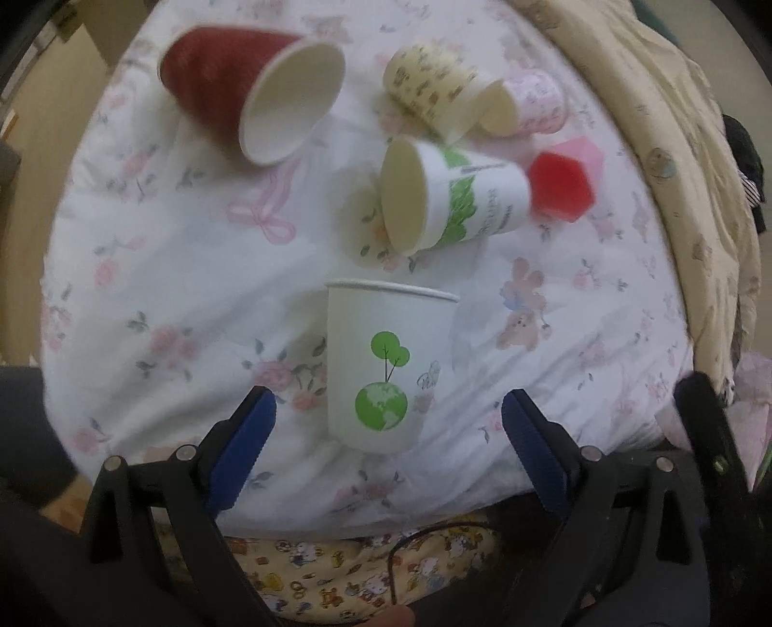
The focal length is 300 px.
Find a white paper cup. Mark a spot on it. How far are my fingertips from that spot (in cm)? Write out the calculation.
Where the fingertips would meet: pixel (387, 386), depth ≈ 13.1 cm
White paper cup: pixel (387, 332), depth ≈ 12.6 cm
Forward = object depth - fingertip depth = 12.6 - 13.1 = -0.5 cm
Right of the fingertips ≈ 0.0 cm
Down from the fingertips ≈ -2.5 cm
Total distance = sqrt(forward^2 + right^2 + down^2) = sqrt((-0.5)^2 + 0.0^2 + (-2.5)^2) = 2.5 cm
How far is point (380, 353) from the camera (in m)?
0.13
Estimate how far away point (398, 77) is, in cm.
16.5
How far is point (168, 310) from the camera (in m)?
0.14
